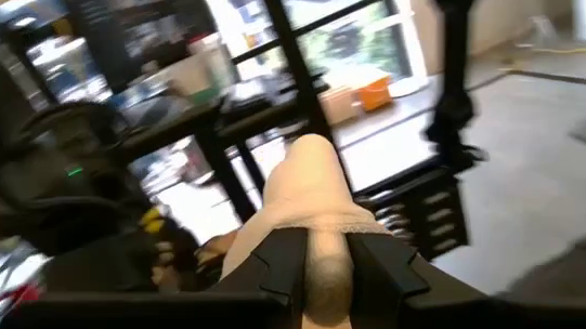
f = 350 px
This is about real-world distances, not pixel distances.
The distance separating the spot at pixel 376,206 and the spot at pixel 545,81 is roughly 2450 mm.
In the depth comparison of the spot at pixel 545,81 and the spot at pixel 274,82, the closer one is the spot at pixel 274,82.
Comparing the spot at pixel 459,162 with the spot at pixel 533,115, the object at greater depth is the spot at pixel 533,115.
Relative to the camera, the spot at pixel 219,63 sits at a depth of 1015 mm.
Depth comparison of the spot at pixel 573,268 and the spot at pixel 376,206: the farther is the spot at pixel 376,206.
